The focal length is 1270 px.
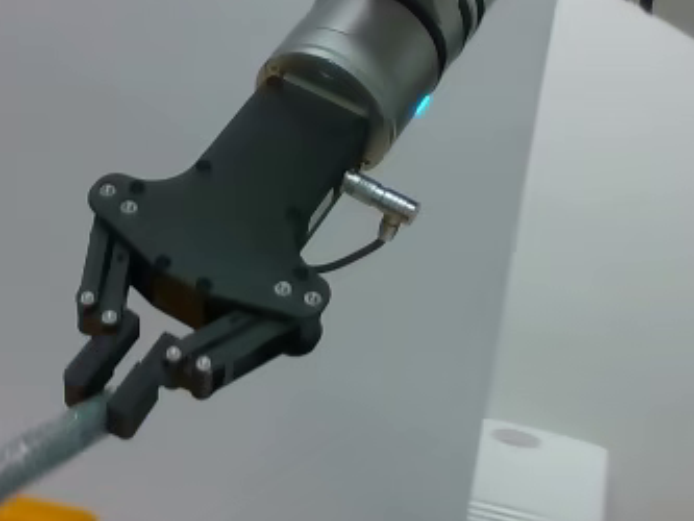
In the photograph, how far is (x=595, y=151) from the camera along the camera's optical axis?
291.6 cm

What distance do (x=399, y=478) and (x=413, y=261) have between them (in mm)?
149

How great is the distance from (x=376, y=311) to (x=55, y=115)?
268 mm

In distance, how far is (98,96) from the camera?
0.89m

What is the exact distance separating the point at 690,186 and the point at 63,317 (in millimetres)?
2238

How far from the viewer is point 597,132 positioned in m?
2.91

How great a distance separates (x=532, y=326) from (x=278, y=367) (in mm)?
2091

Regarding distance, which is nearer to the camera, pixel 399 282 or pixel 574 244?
pixel 399 282

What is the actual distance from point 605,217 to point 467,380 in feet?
6.92

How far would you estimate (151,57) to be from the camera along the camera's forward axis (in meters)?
0.89

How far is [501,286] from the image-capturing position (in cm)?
87.3

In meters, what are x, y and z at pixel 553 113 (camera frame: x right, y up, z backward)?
(0.462, 0.332, -2.918)

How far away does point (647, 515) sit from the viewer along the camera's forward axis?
2891 mm

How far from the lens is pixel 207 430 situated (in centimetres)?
88.6

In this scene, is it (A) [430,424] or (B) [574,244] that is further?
(B) [574,244]

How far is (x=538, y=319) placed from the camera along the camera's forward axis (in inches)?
115.07

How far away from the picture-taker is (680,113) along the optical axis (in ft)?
9.53

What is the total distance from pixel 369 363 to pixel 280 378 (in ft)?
0.21

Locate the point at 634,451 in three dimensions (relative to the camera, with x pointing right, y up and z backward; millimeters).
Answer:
(634, -424, -2900)

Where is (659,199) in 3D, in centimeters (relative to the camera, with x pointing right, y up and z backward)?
(69.1, 13.7, -291.0)

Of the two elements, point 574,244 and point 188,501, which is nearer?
point 188,501
